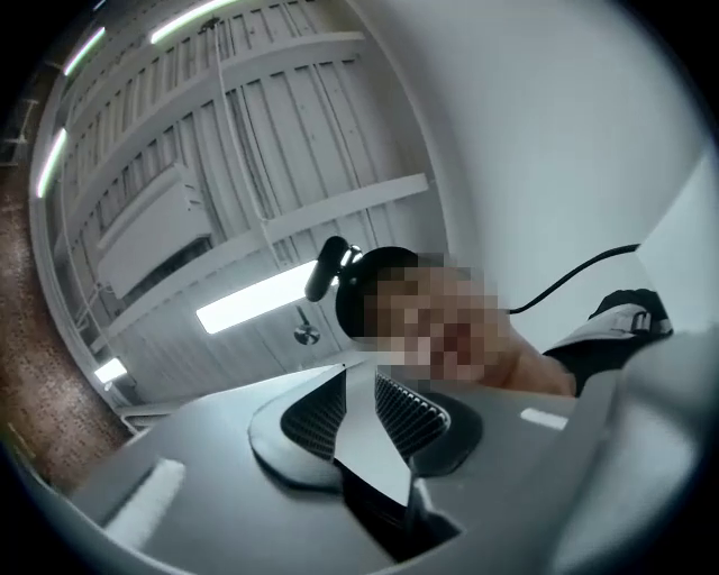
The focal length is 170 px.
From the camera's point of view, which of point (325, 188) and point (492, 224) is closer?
point (492, 224)

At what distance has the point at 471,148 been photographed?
2.849ft

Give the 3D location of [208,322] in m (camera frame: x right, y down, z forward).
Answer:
(-1.021, 0.256, 0.913)

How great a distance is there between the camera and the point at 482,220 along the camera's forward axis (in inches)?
43.21

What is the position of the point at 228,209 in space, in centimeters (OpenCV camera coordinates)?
(-118.6, -69.3, 124.4)

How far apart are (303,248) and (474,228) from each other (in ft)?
4.98

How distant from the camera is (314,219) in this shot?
3.950ft

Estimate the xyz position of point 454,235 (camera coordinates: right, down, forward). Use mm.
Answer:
(901, -473, 1441)

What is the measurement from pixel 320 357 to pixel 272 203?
5.775ft

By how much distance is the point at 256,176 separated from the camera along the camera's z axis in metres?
1.23

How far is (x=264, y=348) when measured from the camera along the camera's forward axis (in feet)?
5.69

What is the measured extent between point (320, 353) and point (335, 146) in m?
2.21

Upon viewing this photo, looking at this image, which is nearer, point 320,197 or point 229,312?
point 229,312

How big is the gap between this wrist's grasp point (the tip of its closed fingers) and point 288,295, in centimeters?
102.9

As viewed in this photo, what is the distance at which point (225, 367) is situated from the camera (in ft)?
5.51

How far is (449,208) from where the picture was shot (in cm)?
133.3

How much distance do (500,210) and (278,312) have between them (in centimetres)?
212.1

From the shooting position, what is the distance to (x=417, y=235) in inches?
69.66

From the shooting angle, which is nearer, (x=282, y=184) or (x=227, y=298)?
(x=227, y=298)

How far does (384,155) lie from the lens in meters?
1.42

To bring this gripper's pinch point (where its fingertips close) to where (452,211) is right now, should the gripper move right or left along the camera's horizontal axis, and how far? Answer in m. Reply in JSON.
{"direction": "right", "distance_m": 0.831}

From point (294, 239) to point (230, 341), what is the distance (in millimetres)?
1380

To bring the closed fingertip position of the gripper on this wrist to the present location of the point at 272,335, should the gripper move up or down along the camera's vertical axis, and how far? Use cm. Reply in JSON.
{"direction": "down", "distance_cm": 49.8}

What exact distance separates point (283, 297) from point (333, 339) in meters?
1.08

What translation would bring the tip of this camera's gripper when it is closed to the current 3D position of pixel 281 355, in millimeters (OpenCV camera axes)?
(-921, 776, 1703)
